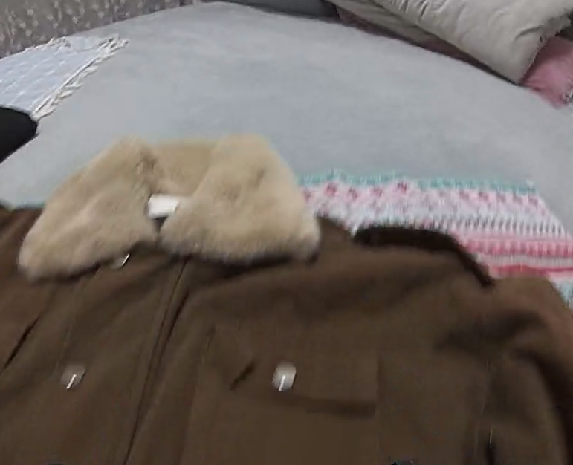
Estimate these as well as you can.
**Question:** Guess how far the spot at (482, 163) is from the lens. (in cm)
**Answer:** 58.3 cm

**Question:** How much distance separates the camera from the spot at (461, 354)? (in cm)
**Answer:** 29.5 cm

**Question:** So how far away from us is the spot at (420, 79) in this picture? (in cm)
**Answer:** 86.4 cm

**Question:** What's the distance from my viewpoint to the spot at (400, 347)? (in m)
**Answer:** 0.307 m

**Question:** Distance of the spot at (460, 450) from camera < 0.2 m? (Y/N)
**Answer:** N

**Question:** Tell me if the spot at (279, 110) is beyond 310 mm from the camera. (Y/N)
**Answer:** Y

